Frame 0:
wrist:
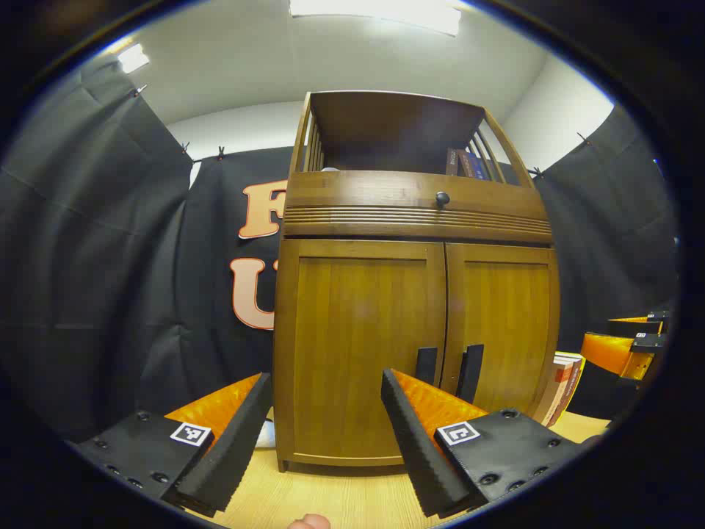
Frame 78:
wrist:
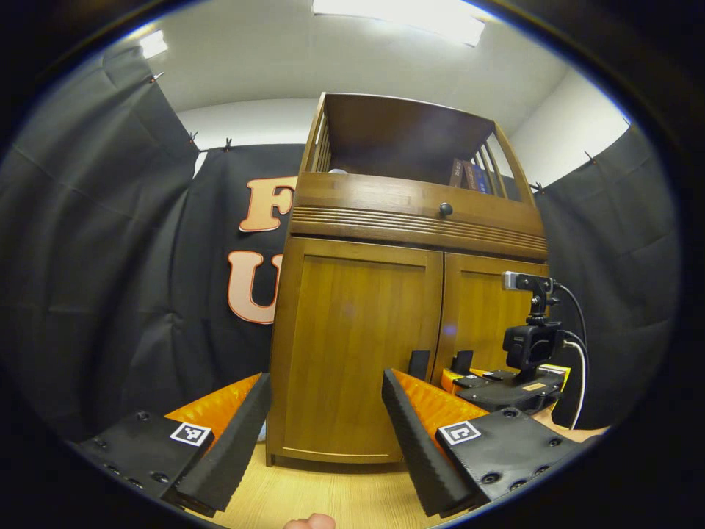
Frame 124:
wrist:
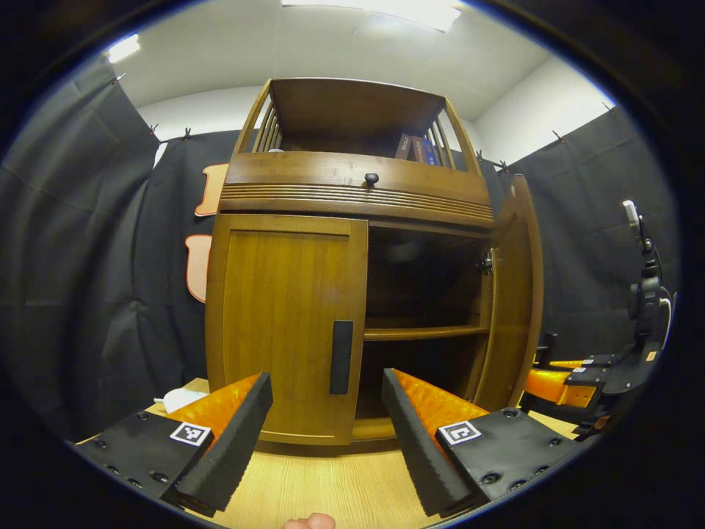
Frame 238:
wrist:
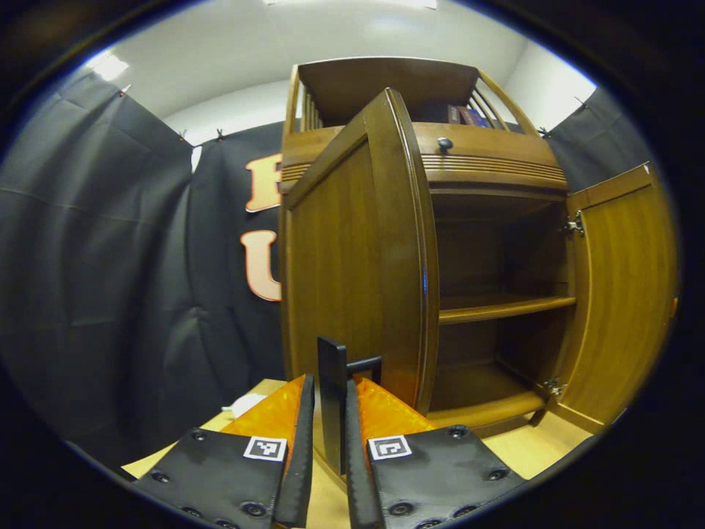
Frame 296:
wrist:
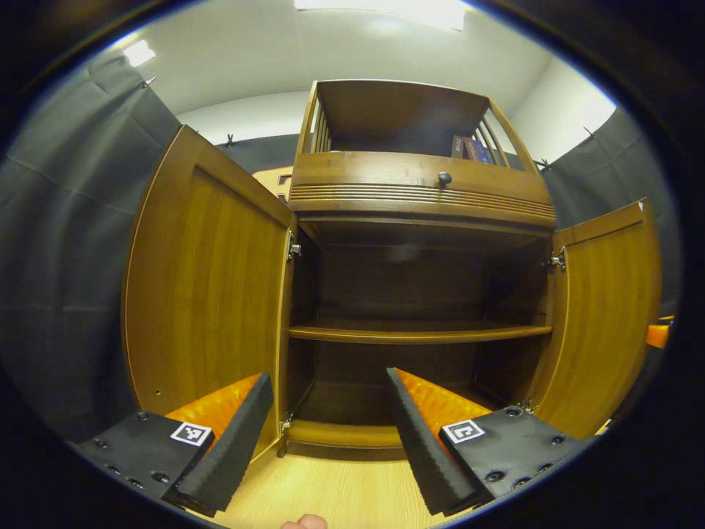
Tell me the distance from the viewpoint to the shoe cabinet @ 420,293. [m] 0.689 m
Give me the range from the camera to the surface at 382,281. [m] 0.692 m
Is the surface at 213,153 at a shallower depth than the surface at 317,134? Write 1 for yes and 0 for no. 1
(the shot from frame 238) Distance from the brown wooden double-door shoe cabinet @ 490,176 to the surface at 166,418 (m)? 1.279 m
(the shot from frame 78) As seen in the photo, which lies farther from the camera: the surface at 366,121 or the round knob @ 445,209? the surface at 366,121
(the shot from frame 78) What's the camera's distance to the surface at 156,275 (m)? 0.675 m
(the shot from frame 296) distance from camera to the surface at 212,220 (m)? 0.201 m
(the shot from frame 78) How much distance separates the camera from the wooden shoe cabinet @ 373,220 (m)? 0.403 m
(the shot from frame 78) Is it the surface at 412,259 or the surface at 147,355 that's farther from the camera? the surface at 147,355
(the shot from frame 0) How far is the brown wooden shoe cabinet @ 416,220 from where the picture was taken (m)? 0.384 m
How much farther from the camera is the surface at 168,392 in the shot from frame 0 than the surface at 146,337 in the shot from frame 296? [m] 0.450 m
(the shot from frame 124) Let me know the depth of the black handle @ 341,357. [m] 0.336 m
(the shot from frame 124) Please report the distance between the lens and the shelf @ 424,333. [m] 0.405 m
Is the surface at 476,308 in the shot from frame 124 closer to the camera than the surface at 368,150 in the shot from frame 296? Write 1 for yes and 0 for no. 1
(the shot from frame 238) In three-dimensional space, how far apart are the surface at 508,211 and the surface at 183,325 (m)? 1.135 m
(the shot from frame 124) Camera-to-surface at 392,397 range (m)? 0.118 m
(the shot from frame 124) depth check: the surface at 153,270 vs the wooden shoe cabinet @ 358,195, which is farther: the surface at 153,270
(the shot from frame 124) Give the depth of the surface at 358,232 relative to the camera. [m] 0.398 m
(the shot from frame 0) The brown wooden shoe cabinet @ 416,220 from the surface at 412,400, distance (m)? 0.338 m
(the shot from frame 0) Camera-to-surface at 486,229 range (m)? 0.379 m
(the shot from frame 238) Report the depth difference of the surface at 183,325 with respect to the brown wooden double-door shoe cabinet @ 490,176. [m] 0.394 m
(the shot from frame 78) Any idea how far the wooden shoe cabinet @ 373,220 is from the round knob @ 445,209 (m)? 0.135 m
